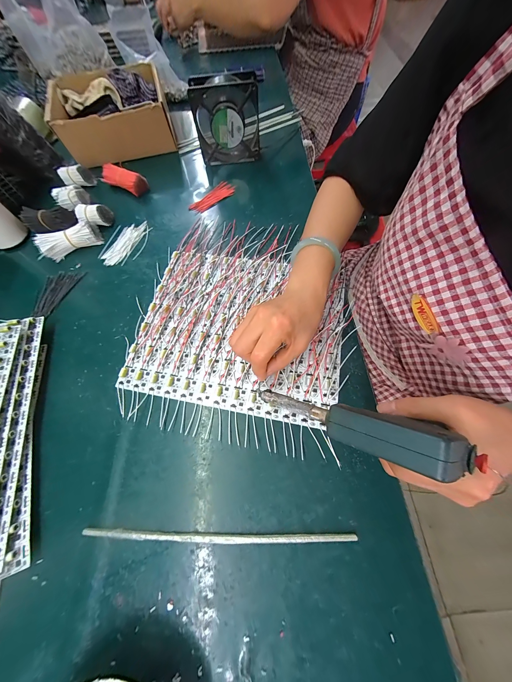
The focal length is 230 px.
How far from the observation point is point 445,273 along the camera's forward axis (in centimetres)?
19.9

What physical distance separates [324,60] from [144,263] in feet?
3.05

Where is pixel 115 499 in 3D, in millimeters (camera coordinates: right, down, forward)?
(-155, 175, 248)

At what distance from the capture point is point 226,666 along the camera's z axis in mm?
198

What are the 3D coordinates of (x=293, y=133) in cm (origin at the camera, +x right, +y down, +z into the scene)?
(8.6, -47.4, 51.4)

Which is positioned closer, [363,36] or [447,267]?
[447,267]

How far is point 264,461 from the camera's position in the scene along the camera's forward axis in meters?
0.26

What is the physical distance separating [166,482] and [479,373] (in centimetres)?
33.5

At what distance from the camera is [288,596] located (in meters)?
0.22

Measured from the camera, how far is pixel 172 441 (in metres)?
0.27

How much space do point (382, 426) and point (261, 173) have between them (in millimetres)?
520

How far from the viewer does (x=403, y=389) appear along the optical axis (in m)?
0.35

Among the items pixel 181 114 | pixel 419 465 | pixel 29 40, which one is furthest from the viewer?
pixel 181 114

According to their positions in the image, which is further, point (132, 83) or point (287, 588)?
point (132, 83)

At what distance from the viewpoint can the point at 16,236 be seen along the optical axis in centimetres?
39.5

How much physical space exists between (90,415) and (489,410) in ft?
1.35

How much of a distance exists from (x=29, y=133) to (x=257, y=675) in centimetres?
80.8

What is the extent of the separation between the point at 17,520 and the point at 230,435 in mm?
231

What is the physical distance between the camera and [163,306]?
13.47 inches

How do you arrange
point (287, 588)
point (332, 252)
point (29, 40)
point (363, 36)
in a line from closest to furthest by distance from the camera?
point (287, 588) < point (332, 252) < point (29, 40) < point (363, 36)

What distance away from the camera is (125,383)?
11.92 inches

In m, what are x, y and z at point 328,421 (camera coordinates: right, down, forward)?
(0.061, 0.068, 0.190)
